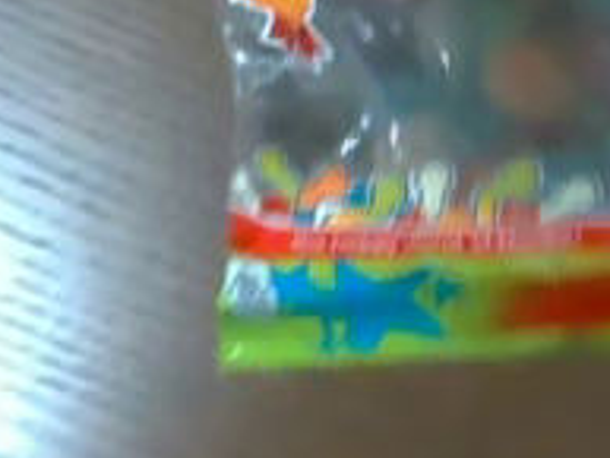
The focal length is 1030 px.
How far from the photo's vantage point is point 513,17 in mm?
175

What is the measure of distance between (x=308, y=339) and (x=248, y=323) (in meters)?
0.013

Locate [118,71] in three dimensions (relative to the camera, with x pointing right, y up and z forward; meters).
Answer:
(-0.037, 0.032, 0.207)

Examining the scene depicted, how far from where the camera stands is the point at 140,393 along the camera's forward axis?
0.232 m

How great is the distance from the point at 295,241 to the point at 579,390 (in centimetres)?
7.5

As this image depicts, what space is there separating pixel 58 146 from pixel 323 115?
2.36 inches

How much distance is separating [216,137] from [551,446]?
3.99 inches

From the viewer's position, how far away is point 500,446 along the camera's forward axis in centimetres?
23.2

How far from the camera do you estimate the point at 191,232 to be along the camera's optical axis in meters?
0.218

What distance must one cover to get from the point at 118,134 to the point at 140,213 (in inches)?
0.69

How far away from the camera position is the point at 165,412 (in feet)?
0.766

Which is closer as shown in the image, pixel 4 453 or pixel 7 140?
pixel 7 140

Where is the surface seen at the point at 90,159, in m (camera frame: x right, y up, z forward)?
(-0.044, 0.015, 0.214)

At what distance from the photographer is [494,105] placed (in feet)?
0.593

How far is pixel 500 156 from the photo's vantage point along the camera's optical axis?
0.182m

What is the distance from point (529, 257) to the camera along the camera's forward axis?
19.1 cm

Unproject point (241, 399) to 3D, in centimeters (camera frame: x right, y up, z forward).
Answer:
(-1.4, -3.7, 23.1)

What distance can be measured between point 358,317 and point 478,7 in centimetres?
6.5

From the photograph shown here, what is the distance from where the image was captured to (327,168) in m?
0.191
